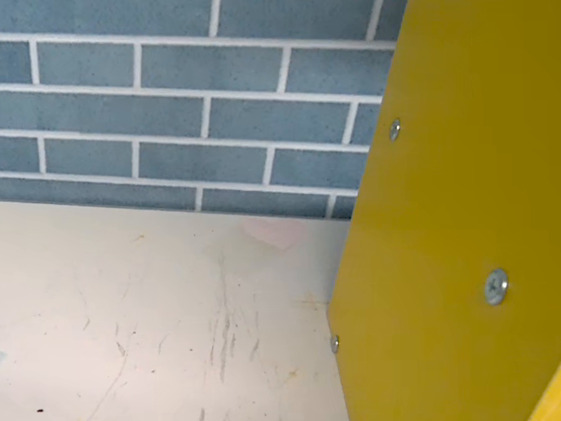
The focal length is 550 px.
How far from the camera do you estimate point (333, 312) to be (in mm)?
384

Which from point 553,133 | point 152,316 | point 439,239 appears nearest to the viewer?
point 553,133

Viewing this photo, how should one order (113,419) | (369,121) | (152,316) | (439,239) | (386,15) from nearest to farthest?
1. (439,239)
2. (113,419)
3. (152,316)
4. (386,15)
5. (369,121)

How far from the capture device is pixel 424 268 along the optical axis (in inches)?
9.89

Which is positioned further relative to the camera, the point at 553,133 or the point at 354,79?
the point at 354,79

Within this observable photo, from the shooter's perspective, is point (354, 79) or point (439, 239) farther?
point (354, 79)

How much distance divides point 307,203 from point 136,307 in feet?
0.727

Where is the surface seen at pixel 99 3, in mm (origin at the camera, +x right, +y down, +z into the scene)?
(-152, -162, 448)

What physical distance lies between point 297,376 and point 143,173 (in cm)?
25.5

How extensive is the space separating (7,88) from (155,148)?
14.8 centimetres

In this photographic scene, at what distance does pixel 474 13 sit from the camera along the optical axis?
23.8 centimetres

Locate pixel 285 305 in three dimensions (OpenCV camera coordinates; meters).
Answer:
(0.000, 0.065, 0.403)

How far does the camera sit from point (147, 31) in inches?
18.21

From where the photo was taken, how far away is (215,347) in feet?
1.173

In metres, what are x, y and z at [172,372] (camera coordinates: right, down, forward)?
(-0.067, 0.095, 0.332)

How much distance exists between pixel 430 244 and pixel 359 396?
0.346 ft

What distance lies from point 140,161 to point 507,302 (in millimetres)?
385

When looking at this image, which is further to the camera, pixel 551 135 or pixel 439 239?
pixel 439 239

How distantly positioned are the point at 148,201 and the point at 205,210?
0.057 m

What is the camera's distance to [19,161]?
0.500 metres

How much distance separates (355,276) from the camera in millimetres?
348

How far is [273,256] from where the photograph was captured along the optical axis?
0.451 meters

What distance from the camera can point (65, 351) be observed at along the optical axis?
32.8 centimetres
